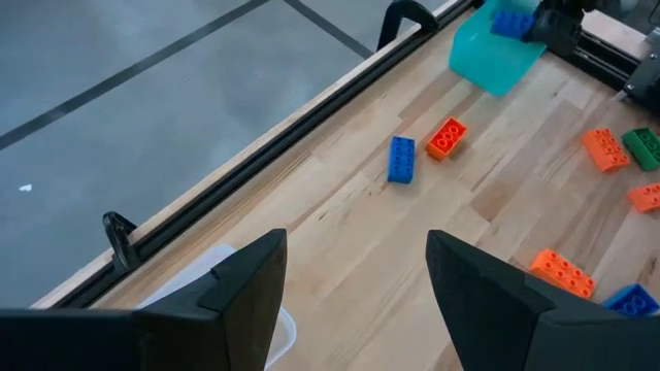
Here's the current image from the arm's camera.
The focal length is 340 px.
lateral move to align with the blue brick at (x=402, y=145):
3.4 inches right.
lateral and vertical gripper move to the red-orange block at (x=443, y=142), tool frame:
5.8 inches right; 1.8 inches down.
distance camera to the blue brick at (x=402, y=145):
18.4 inches.
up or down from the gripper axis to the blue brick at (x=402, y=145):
Down.
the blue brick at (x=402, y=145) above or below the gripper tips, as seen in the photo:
Above.
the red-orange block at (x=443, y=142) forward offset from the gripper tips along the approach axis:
14.6 inches.
